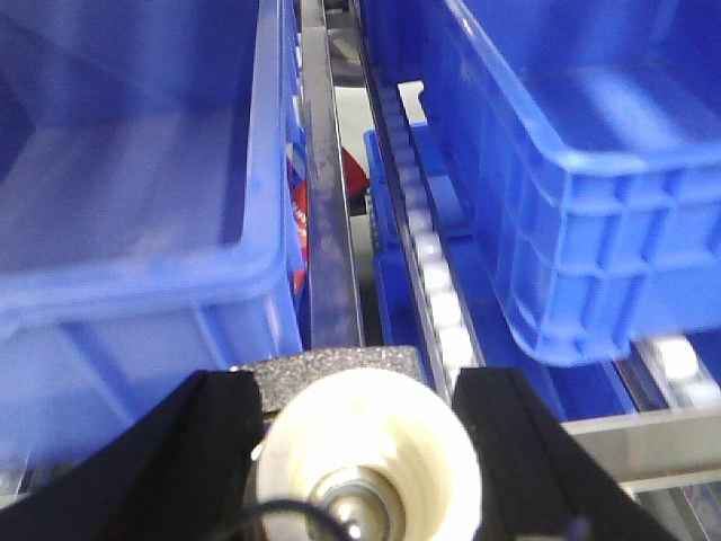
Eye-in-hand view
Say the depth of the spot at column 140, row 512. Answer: About 2.9 in.
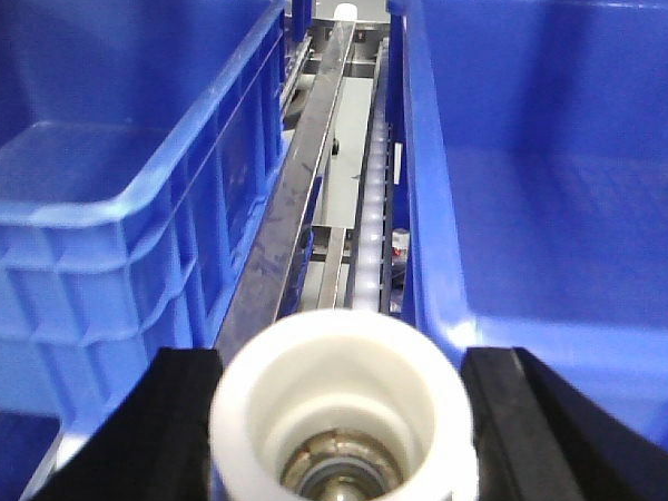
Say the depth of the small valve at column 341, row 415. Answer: About 4.4 in.
